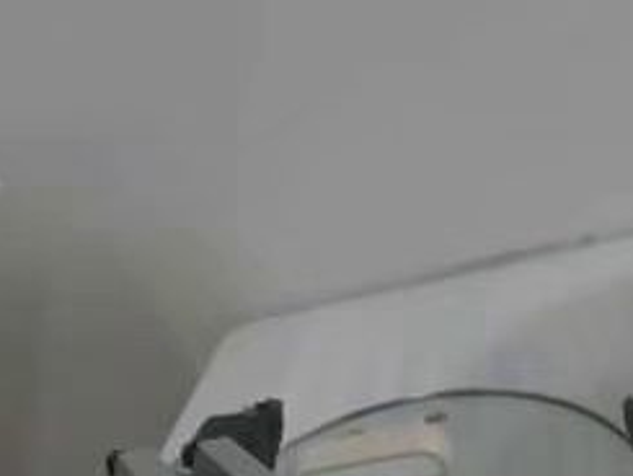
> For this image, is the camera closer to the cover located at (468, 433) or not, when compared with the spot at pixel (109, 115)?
yes
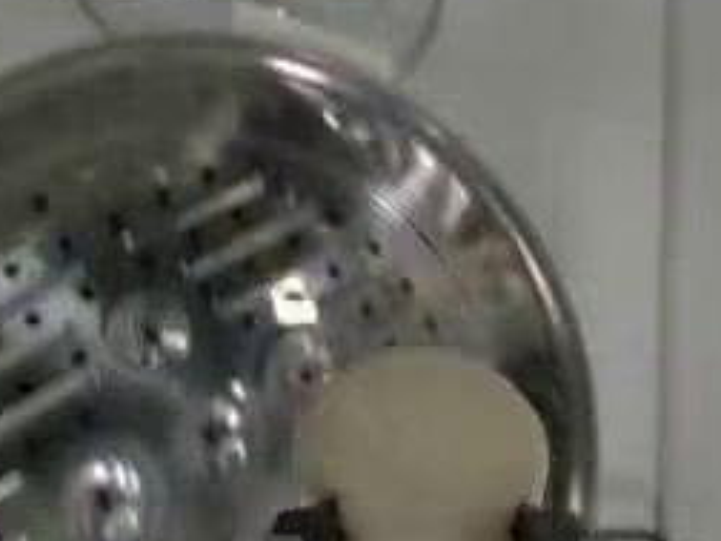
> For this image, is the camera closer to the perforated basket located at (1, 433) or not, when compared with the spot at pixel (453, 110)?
yes
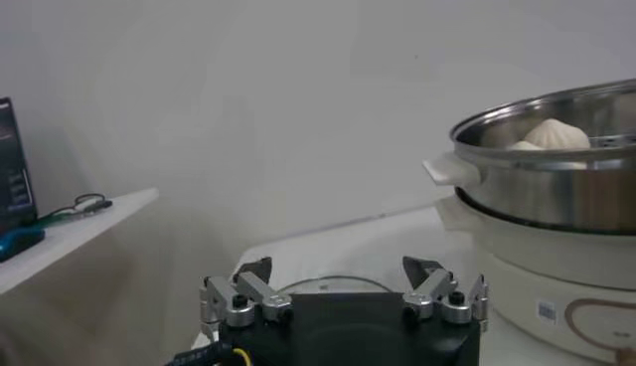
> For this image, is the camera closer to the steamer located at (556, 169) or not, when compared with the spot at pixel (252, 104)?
yes
